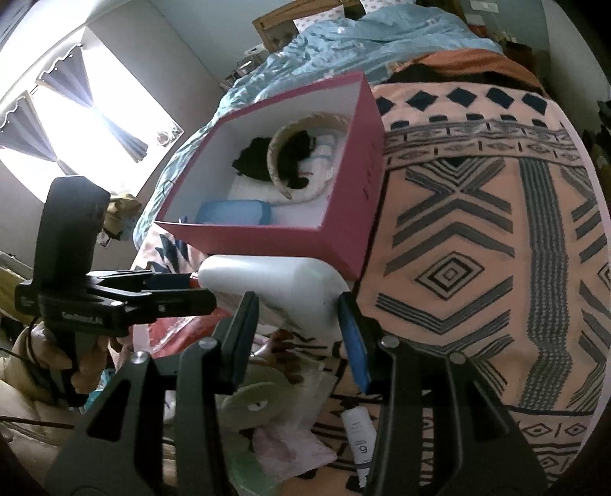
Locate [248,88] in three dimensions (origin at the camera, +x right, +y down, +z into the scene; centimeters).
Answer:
(-27.5, -88.2, 113.5)

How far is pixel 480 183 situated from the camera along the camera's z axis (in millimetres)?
202

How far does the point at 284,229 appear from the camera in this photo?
0.547 feet

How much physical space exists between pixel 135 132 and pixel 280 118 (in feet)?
7.80

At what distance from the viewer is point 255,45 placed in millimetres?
1637

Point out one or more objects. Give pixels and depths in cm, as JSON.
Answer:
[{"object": "bedspread", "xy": [477, 229], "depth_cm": 18.5}, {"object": "white tube", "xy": [359, 431], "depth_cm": 14.3}]

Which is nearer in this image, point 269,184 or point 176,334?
point 176,334

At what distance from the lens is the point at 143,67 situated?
148.1 centimetres

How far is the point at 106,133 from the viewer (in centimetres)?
157.5

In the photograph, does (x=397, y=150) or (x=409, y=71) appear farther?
(x=409, y=71)

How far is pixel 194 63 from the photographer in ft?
6.23

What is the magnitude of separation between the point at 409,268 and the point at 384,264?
0.03m

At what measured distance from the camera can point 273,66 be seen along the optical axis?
1.21m

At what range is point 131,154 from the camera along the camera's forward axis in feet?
6.08

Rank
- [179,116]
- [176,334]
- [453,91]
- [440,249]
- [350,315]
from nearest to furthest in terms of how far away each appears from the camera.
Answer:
1. [350,315]
2. [440,249]
3. [176,334]
4. [453,91]
5. [179,116]

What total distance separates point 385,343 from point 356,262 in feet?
0.46

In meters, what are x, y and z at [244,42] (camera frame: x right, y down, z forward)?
(-0.499, -1.914, 1.628)

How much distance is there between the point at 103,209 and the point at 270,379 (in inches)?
8.11
